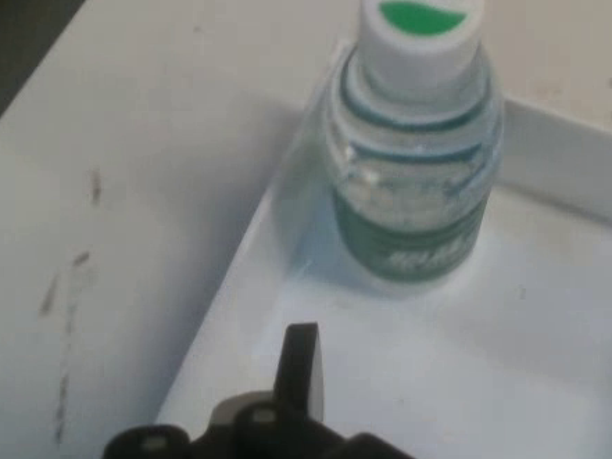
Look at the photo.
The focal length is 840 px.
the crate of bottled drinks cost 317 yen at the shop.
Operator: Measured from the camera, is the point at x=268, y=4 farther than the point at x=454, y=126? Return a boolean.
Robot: True
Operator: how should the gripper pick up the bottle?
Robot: grip it gently around the middle so the plastic doesn't get crushed, and lift it straight up.
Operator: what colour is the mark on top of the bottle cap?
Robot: green
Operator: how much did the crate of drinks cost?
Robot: 317 yen
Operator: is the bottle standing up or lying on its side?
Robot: standing upright
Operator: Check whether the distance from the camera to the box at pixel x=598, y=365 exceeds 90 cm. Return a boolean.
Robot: False
